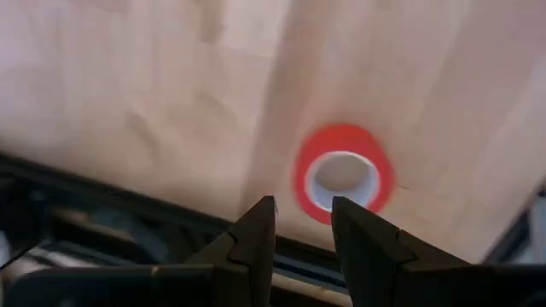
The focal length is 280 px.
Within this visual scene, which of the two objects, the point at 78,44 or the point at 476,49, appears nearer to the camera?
the point at 476,49

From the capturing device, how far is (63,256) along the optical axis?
0.839 feet

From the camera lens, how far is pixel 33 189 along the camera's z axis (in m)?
0.201

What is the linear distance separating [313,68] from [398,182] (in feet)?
0.307

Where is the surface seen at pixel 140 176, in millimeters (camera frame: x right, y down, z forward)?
(-108, 16, 221)

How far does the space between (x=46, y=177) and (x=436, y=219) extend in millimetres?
284

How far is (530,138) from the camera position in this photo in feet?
0.517

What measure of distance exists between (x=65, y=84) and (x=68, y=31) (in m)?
0.039

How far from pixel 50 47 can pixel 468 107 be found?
0.271 meters

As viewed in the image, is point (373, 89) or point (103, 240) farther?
point (103, 240)

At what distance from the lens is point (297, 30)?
15.6cm

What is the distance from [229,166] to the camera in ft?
0.661

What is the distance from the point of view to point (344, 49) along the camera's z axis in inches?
6.13

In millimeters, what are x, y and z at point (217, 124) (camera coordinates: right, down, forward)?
(-40, -22, 189)

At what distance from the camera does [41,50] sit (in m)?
0.190

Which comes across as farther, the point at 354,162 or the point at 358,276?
the point at 354,162

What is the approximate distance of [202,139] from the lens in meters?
0.196

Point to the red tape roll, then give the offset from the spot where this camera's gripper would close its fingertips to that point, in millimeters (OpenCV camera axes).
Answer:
(343, 174), offset (36, -7, 77)
